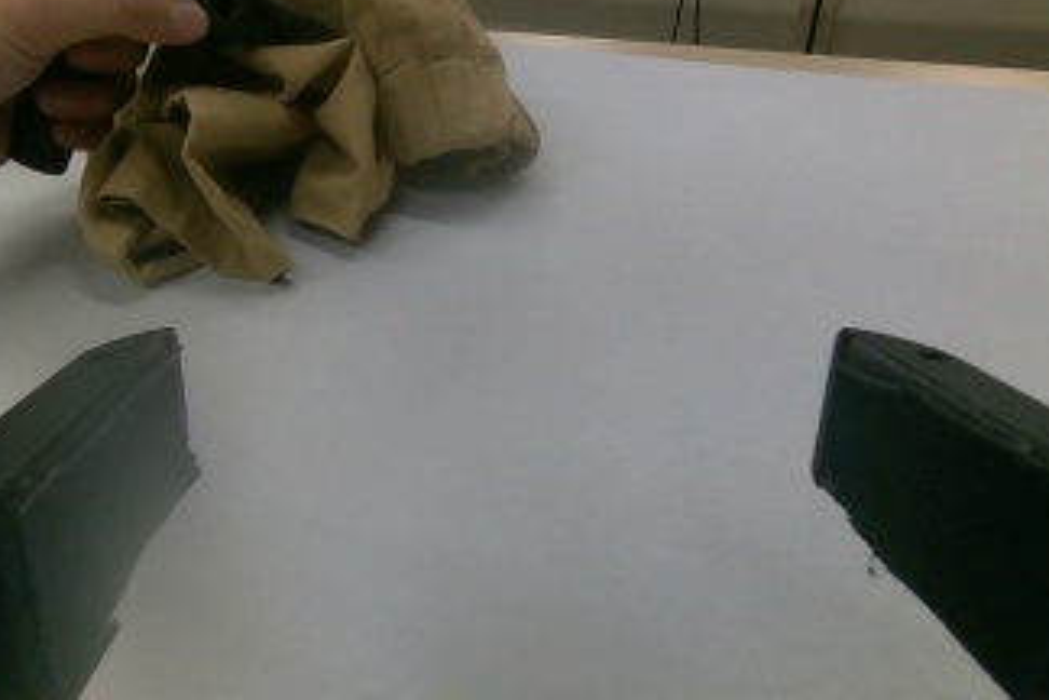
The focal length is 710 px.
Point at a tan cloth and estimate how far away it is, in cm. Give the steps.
Position in the image: (318, 111)
Edge pixels: (87, 167), (463, 0)
Size in pixels = sqrt((463 - 87)^2 + (167 - 0)^2) = 411 px
True size ≈ 16.0 cm
Distance = focal length * true size / size in pixels = 710 * 16.0 / 411 = 27.6 cm
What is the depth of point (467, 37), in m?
0.273
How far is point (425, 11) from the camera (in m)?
0.266
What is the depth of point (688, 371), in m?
0.203
